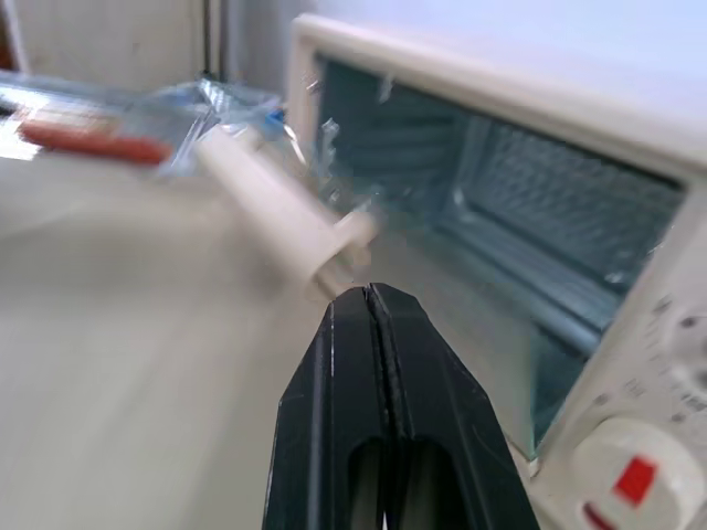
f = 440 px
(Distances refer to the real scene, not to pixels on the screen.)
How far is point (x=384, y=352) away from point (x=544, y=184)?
39.7 cm

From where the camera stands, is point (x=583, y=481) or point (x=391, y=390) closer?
point (x=391, y=390)

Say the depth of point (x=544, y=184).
41.1 cm

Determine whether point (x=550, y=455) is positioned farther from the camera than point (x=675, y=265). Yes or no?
yes

